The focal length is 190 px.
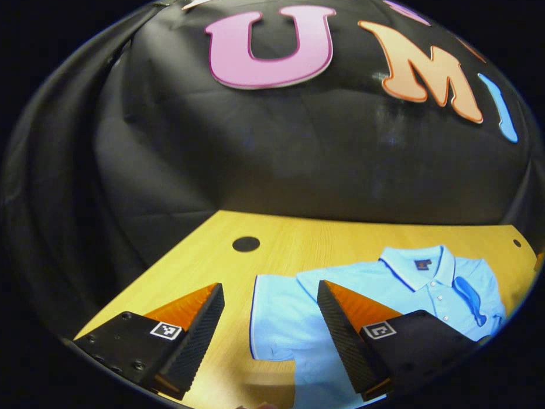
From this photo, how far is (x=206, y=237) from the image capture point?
0.365m

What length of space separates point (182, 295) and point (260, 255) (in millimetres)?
148

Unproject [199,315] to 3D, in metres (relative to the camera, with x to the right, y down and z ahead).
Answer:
(-0.045, 0.076, 0.089)

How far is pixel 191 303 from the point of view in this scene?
0.102m

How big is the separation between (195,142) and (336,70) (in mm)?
341

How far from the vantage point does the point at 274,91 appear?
0.959 feet

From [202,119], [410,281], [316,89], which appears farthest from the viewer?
[202,119]

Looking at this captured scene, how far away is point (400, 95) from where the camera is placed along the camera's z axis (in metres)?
0.235

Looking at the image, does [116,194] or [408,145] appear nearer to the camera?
[408,145]

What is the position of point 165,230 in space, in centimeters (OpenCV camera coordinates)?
(-30.5, 8.4, 46.9)

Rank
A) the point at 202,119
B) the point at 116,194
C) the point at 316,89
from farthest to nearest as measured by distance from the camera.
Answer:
the point at 116,194 > the point at 202,119 > the point at 316,89

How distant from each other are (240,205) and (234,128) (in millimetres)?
204

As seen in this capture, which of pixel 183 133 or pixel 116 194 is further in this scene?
pixel 116 194

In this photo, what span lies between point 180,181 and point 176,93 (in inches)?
9.90

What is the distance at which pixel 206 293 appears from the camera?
120 millimetres

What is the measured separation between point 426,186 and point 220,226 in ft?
1.564

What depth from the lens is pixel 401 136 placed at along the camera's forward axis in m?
0.278

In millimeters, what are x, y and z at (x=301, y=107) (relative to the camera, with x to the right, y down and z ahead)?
(53, -203, 300)

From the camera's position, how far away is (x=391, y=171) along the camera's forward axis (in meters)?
0.319

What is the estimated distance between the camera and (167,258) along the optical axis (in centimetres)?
29.3

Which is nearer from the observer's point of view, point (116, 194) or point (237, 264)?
point (237, 264)

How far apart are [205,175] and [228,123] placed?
0.146 meters

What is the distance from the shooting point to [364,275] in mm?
233
